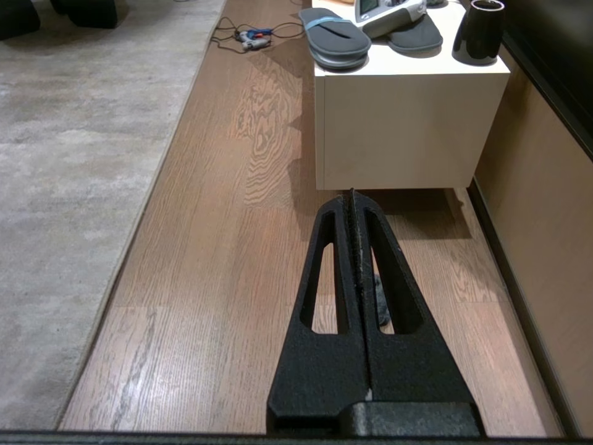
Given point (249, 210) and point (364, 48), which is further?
point (249, 210)

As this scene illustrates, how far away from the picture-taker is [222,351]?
820 mm

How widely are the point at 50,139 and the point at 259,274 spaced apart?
898mm

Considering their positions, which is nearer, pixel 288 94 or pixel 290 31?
pixel 288 94

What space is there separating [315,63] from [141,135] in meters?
0.773

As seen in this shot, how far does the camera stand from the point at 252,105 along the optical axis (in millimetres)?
1443

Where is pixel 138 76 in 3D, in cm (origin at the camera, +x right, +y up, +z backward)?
(-62.1, 57.9, -160.7)

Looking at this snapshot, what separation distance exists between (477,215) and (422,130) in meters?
0.332

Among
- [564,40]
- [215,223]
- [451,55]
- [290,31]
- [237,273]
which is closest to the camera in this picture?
[564,40]

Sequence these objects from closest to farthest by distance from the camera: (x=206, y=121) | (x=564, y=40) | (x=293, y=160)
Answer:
(x=564, y=40) → (x=293, y=160) → (x=206, y=121)

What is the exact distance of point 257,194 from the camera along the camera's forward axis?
1131mm

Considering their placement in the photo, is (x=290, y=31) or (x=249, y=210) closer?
(x=249, y=210)

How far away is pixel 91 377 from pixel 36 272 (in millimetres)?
329

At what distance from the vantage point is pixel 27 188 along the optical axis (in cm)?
117.4

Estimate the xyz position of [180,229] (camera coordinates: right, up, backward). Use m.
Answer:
(-0.299, -0.017, -1.053)

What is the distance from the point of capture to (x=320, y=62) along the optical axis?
30.59 inches

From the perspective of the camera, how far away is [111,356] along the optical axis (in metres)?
0.826

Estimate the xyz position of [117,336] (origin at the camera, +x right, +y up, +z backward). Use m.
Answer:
(-0.374, -0.238, -0.855)

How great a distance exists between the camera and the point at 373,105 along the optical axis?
0.808m

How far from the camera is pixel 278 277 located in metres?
0.937

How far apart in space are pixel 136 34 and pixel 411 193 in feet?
5.007

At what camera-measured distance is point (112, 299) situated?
0.918 metres

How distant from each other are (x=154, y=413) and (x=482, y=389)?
612 mm
